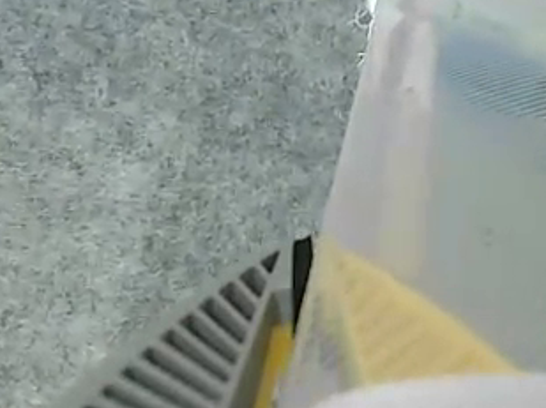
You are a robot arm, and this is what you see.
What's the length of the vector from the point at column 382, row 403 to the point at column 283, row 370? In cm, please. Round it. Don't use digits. Two centimetres.
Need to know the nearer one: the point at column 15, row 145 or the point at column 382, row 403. The point at column 382, row 403.
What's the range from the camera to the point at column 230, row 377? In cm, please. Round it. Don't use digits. Eight centimetres.
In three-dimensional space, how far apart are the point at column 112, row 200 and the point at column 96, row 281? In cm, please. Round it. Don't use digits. Three centimetres.
